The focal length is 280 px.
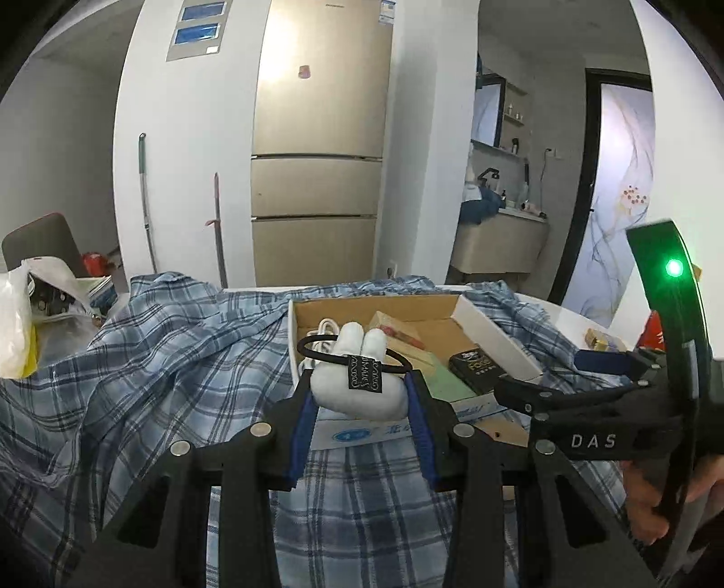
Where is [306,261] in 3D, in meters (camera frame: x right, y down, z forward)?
(-0.235, -0.185, 1.144)

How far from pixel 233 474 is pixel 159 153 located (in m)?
1.710

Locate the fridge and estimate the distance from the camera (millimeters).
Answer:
(316, 149), 931 millimeters

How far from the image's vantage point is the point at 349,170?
1.012m

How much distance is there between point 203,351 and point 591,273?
2147 mm

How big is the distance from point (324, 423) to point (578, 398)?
0.514ft

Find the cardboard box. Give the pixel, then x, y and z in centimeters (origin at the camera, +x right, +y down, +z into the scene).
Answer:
(495, 337), at (16.4, 4.0, 31.3)

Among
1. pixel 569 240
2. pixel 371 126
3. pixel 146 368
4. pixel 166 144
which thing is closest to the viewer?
pixel 146 368

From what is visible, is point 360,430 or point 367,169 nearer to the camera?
point 360,430

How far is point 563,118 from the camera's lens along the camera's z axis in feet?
4.290

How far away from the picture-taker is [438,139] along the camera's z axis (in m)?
1.118

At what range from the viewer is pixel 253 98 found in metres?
1.091

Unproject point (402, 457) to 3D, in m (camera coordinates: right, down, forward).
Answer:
(0.033, 0.124, 0.201)

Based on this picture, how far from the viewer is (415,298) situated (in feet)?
1.214

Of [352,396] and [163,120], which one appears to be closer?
[352,396]

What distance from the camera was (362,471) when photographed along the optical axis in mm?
186

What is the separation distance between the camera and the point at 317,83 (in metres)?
0.791

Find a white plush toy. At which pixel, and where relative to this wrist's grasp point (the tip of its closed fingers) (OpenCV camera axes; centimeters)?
(357, 388), offset (-0.2, 0.0, -1.9)

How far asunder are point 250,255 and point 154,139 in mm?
951

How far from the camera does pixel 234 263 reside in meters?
1.513
